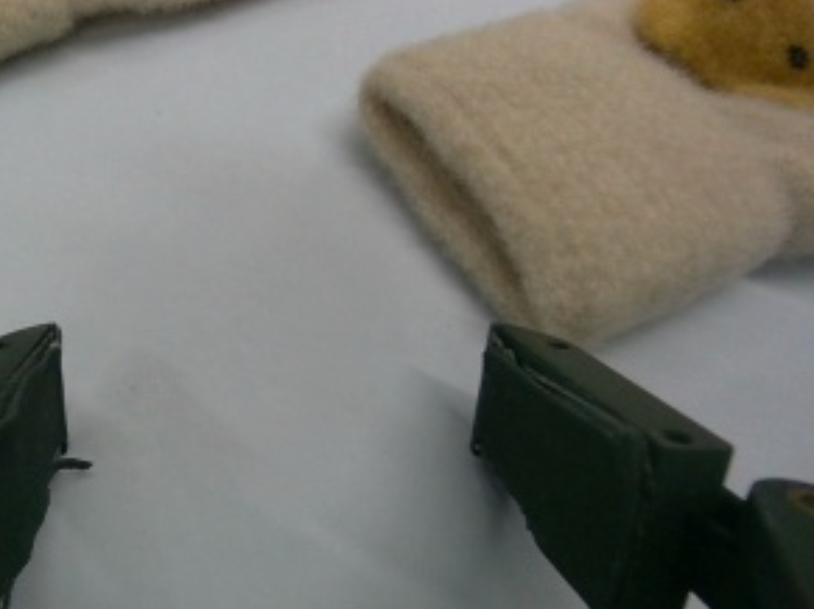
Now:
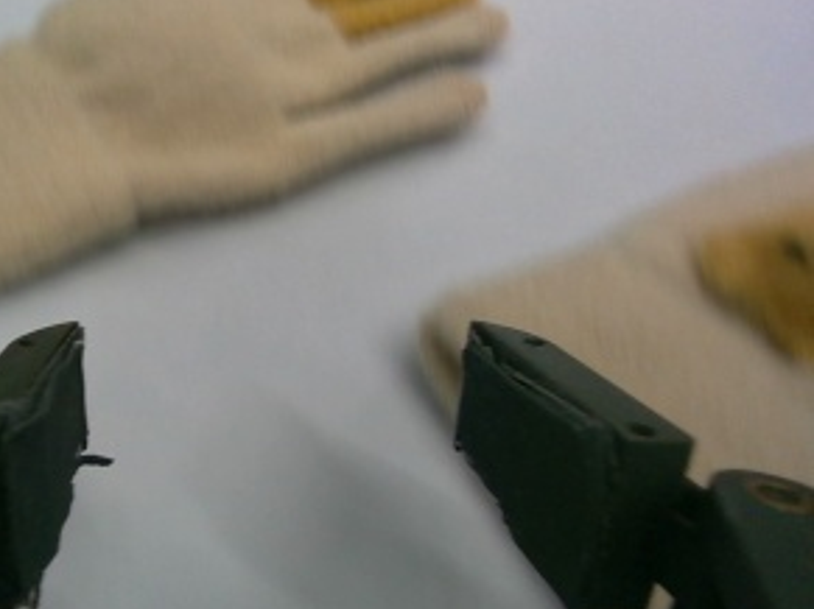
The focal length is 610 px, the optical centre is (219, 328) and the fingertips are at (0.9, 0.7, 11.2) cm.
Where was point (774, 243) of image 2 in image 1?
out of view
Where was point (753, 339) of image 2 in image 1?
[687, 74]
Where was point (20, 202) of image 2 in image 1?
out of view
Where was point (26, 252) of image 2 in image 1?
out of view
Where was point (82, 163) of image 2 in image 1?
out of view
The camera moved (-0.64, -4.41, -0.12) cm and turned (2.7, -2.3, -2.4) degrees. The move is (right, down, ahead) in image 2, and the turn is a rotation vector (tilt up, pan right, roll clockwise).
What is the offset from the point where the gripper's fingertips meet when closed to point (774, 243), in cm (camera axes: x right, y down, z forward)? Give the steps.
In image 1: out of view, so can't triangulate
Estimated depth ~ 12.8 cm
Right of the camera ~ 11.8 cm
Down from the camera ~ -1.8 cm
Offset = (right, down, depth) - fingertips = (11.8, -1.8, 12.8) - (0.9, 0.7, 11.2) = (10.9, -2.5, 1.6) cm
Would closing now pinch that exact spot? no
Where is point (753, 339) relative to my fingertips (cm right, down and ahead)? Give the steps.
In image 1: (687, 74)
Lens distortion: small
With the camera's turn undone = (687, 74) rotated by (-2.7, 2.3, 2.4) degrees = (728, 120)
Disparity in y = 120 - 339 = -219 px
Pixels from centre = 120 - 328 = -208 px
Depth = (focal length * move down - pixels from centre * move ahead) / disparity = (610 * (-4.41) - (-208) * (-0.12)) / (-219) = (-2690.1 - 24.96) / (-219) = -2715.06 / (-219) = 12.4 cm
Right of the camera = (x - centre x) * depth / focal length = (753 - 219) * 12.4 / 610 = 10.9 cm
Down from the camera = (y - centre y) * depth / focal length = (339 - 328) * 12.4 / 610 = 0.2 cm
Offset = (right, down, depth) - fingertips = (10.9, 0.2, 12.4) - (0.9, 0.7, 11.2) = (10.0, -0.5, 1.2) cm
Would closing now pinch that exact spot? no
